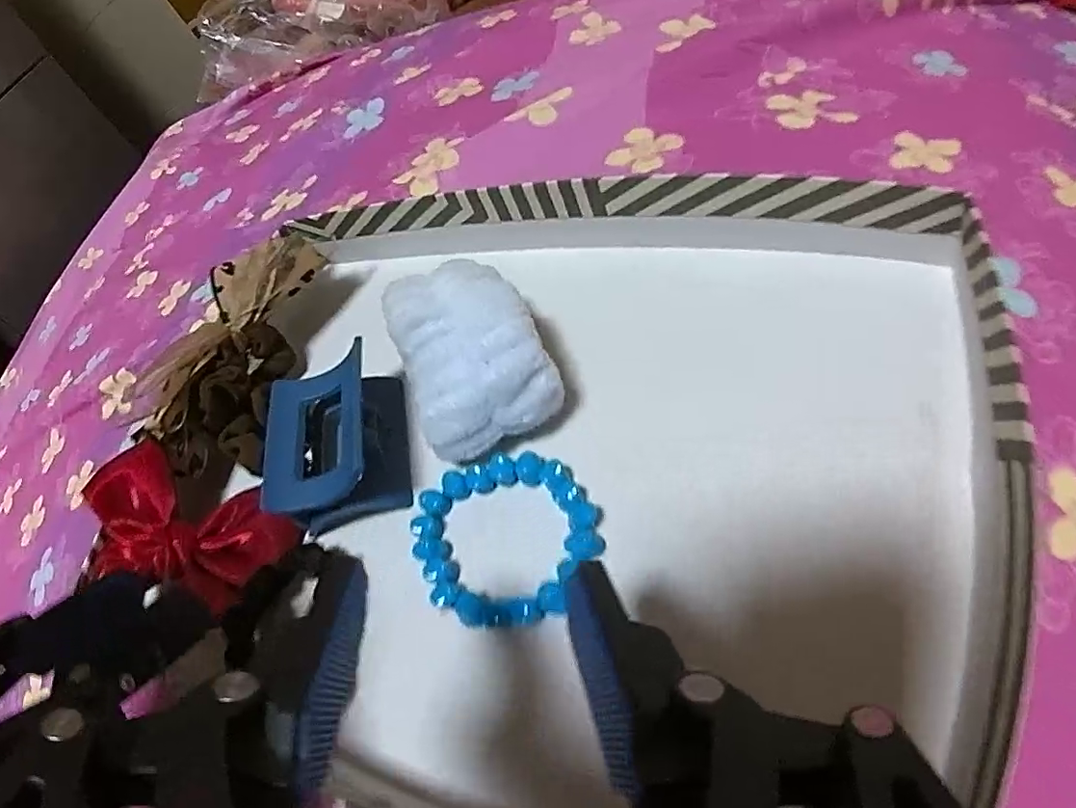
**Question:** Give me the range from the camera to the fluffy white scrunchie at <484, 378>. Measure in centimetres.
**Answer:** 18.8 cm

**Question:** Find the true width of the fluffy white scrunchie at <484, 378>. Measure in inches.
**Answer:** 1.9 in

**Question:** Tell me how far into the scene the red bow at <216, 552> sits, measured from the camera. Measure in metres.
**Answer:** 0.216 m

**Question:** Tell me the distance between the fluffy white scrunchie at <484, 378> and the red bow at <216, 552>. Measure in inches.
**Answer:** 5.0 in

